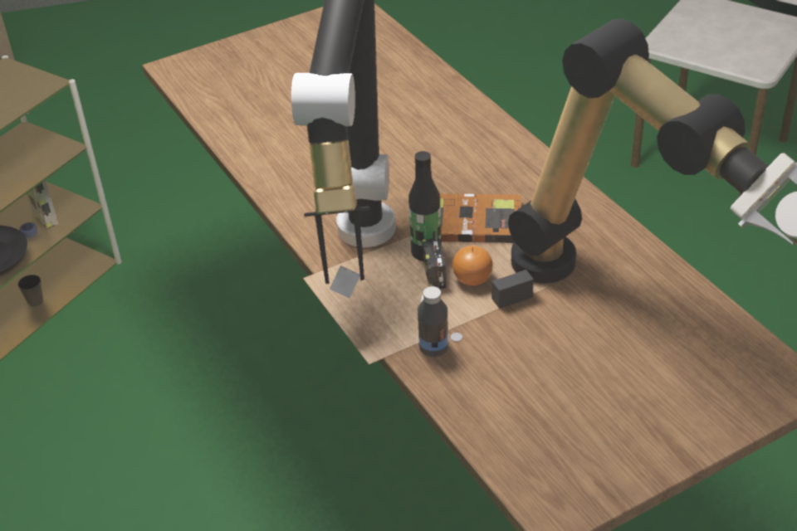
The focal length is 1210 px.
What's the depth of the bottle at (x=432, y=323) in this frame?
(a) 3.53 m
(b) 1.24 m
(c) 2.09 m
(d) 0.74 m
c

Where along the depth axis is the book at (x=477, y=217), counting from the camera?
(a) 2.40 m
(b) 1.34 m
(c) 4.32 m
a

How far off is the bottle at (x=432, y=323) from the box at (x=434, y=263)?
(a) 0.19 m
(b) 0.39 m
a

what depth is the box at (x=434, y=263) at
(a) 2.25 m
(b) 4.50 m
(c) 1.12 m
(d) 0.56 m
a

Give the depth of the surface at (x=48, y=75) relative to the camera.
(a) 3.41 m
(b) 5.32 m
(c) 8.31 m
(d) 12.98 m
a

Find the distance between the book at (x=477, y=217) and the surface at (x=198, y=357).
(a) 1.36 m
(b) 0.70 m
a

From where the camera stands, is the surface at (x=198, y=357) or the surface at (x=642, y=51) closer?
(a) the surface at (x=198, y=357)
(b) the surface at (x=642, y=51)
b

